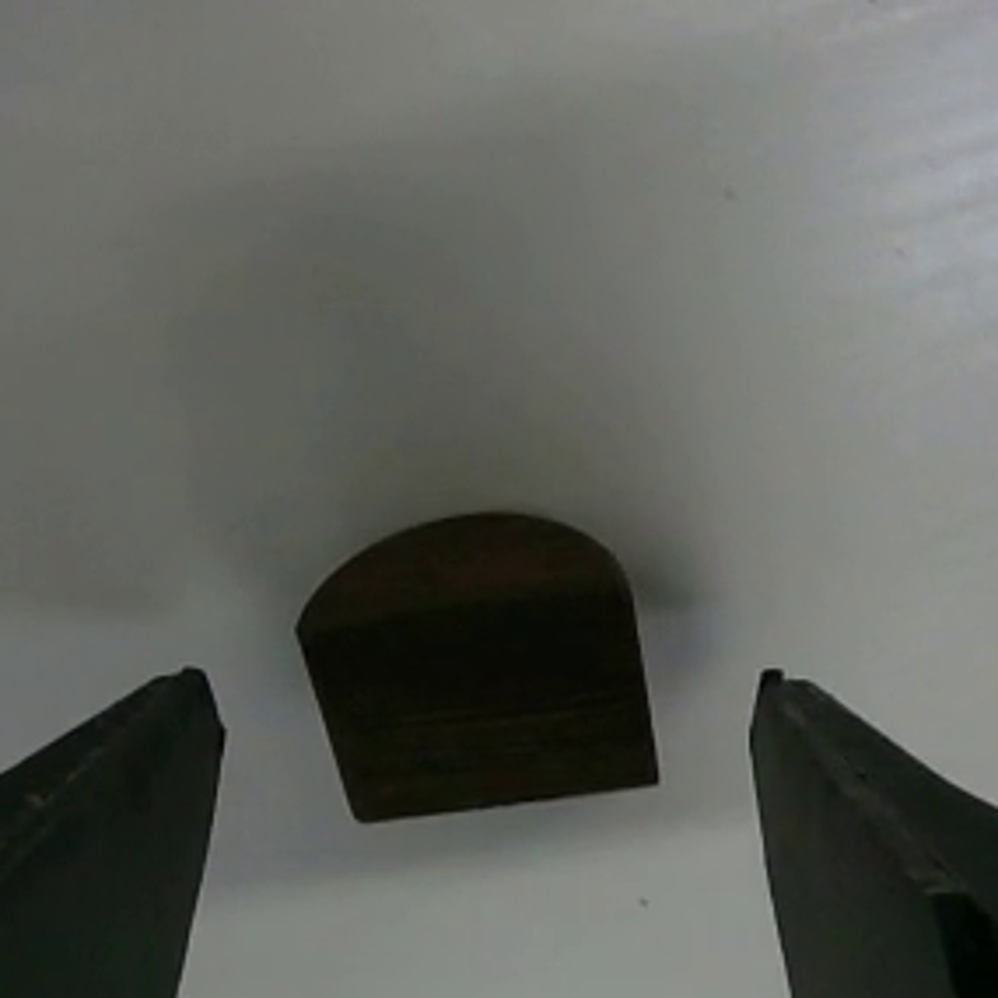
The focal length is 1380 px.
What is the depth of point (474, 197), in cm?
13.3
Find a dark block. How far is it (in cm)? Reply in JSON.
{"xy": [474, 646], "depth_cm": 14.5}
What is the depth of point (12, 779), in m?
0.110
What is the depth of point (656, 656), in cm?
16.7
